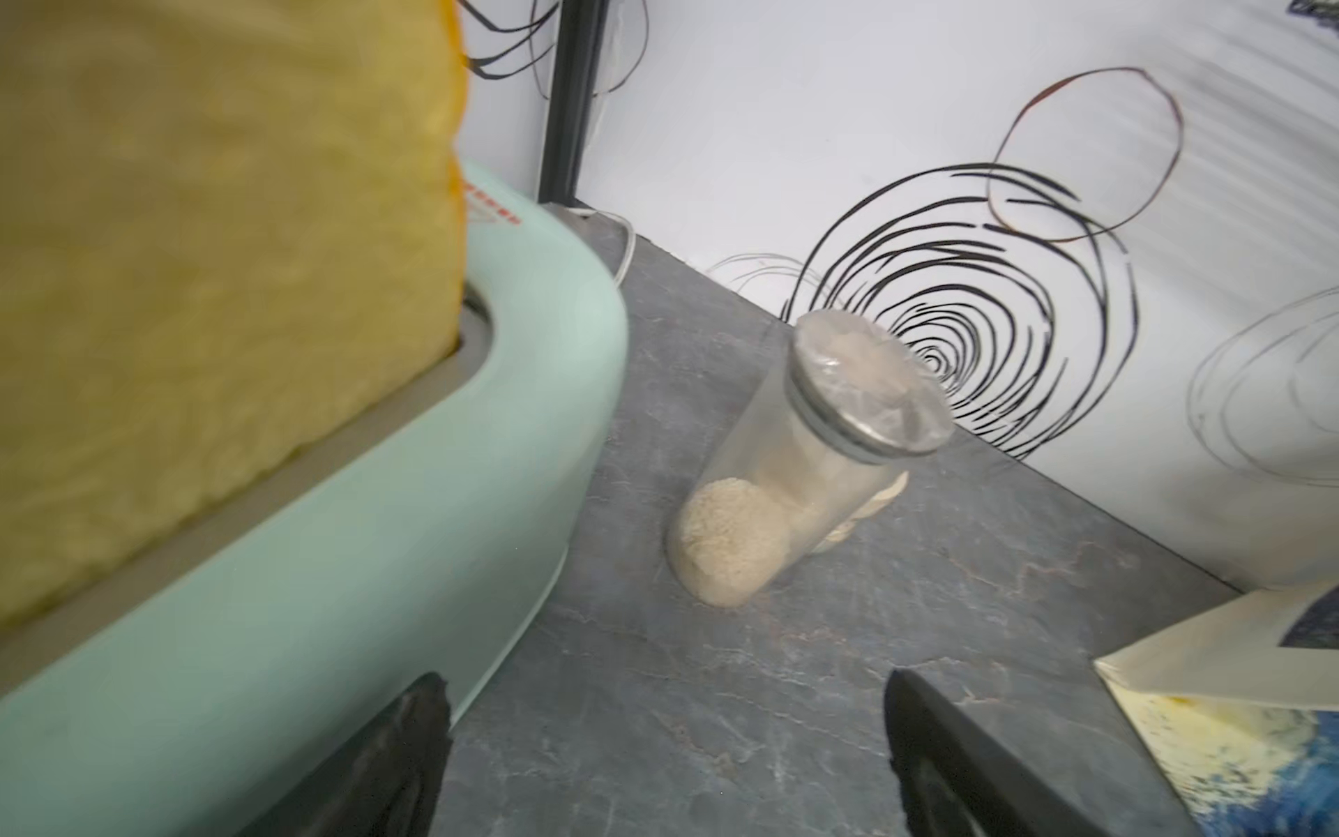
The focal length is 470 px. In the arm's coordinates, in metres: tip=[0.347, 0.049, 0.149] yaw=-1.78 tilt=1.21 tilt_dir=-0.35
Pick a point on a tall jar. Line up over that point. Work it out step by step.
Tall jar: at (848, 408)
Where the gripper would land: (544, 777)
Error right in the image ~ 0.064 m
Error up in the image ~ 0.084 m
Image right, in the arm's axes = (cos(yaw), sin(yaw)) = (cos(-1.78), sin(-1.78)) = (-0.208, -0.978)
Image up, in the arm's axes = (-sin(yaw), cos(yaw)) = (0.978, -0.208)
Move = error right * image right + error up * image up = 0.064 * (-0.208, -0.978) + 0.084 * (0.978, -0.208) = (0.069, -0.080) m
Goal = tip + move = (0.347, 0.049) + (0.069, -0.080) = (0.416, -0.031) m
Distance to move = sqrt(0.069**2 + (-0.080)**2) = 0.106 m
Lined up before moving (within 0.02 m)? 0.106 >= 0.02, so no
